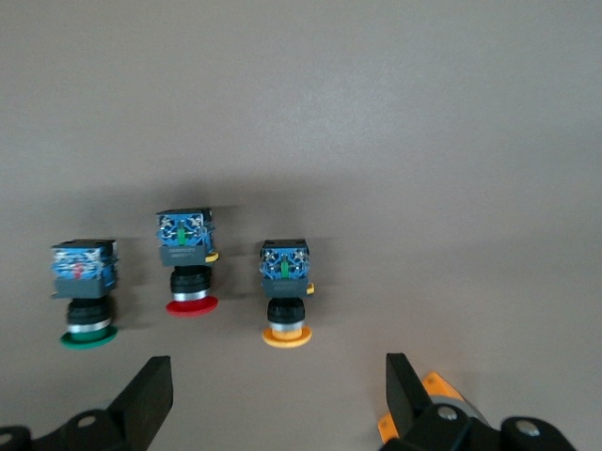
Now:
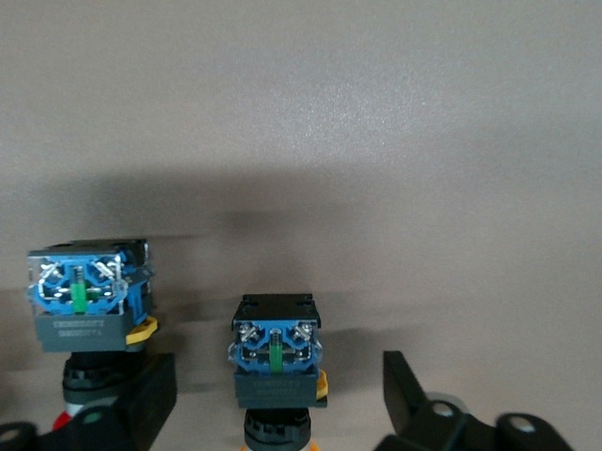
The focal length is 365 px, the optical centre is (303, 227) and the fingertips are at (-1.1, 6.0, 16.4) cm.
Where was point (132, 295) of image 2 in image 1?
[206, 237]
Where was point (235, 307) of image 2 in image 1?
[261, 245]
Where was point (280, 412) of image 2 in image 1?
[287, 300]
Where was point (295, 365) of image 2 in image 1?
[295, 273]
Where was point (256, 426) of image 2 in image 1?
[274, 308]
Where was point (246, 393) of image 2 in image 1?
[269, 289]
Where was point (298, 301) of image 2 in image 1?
[297, 241]
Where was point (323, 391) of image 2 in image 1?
[310, 289]
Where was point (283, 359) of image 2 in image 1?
[288, 270]
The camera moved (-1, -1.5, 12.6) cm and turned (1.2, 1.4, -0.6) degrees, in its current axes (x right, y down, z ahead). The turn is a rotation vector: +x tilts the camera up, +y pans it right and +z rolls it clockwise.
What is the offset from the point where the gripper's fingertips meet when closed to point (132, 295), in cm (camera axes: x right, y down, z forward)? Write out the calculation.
Same point in image 1: (206, 237)
Lens distortion: small
Corrected for the turn = (206, 237) rotated by (-1.2, -1.4, 0.6) degrees = (196, 244)
Shift in x = 196 - 132 = 64 px
Pixels from centre = 196 - 303 = -107 px
Depth = (focal length * move right - pixels from centre * move ahead) / shift = (365 * (-1) - (-107) * 12.6) / 64 = (-365 - (-1348.2)) / 64 = 983.2 / 64 = 15.4 cm
Right of the camera = (x - centre x) * depth / focal length = (132 - 303) * 15.4 / 365 = -7.2 cm
Down from the camera = (y - centre y) * depth / focal length = (295 - 227) * 15.4 / 365 = 2.9 cm
Offset = (right, down, depth) - fingertips = (-7.2, 2.9, 15.4) - (-1.1, 6.0, 16.4) = (-6.1, -3.1, -1.0) cm
Between the fingers? no
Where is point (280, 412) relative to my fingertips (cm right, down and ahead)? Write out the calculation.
Same point in image 1: (287, 300)
Lens distortion: small
Corrected for the turn = (287, 300) rotated by (-1.2, -1.4, 0.6) degrees = (277, 308)
Shift in y = 308 - 412 = -104 px
Pixels from centre = 308 - 227 = 81 px
Depth = (focal length * move down - pixels from centre * move ahead) / shift = (365 * (-1.5) - 81 * 12.6) / (-104) = (-547.5 - 1020.6) / (-104) = -1568.1 / (-104) = 15.1 cm
Right of the camera ~ -0.9 cm
Down from the camera ~ 7.8 cm
Offset = (right, down, depth) - fingertips = (-0.9, 7.8, 15.1) - (-1.1, 6.0, 16.4) = (0.2, 1.8, -1.3) cm
Between the fingers? maybe
